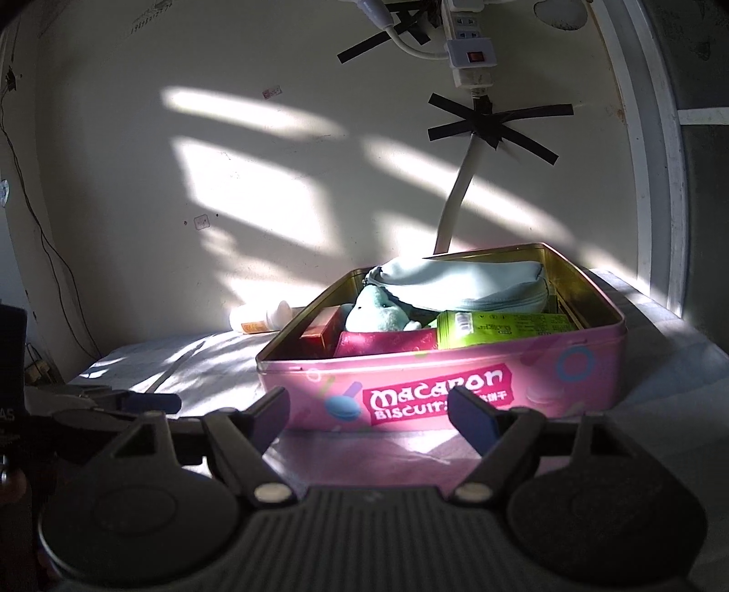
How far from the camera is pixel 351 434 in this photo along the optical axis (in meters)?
0.270

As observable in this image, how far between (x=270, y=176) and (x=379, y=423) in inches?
16.76

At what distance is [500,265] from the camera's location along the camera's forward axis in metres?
0.378

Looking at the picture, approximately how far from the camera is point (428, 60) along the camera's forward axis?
0.390 m

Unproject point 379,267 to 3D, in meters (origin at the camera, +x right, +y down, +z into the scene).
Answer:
(0.009, -0.065, 0.449)

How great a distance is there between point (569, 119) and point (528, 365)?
42.4 cm

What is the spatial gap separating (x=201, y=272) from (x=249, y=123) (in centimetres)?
29.1

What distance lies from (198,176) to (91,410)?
0.491m

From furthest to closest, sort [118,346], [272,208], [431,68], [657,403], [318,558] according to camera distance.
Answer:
[118,346]
[272,208]
[431,68]
[657,403]
[318,558]

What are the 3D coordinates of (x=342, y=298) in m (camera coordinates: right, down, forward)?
(-0.044, -0.026, 0.487)

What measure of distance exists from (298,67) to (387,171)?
0.229 m

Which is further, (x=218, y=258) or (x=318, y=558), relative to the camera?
(x=218, y=258)

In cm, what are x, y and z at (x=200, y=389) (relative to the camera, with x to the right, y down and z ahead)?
(-22.7, 9.6, 40.3)

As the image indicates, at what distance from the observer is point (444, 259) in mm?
500

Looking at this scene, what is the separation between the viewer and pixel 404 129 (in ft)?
1.448

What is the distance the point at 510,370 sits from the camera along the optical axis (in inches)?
8.43

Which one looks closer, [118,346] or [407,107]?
[407,107]

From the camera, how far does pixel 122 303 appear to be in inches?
25.82

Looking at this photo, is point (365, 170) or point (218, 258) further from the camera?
point (218, 258)

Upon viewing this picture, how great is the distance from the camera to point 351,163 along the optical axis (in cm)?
47.5

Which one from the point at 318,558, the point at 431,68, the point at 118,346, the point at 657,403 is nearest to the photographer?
the point at 318,558

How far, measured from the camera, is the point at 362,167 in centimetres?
47.5

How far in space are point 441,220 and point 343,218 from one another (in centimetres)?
15.0
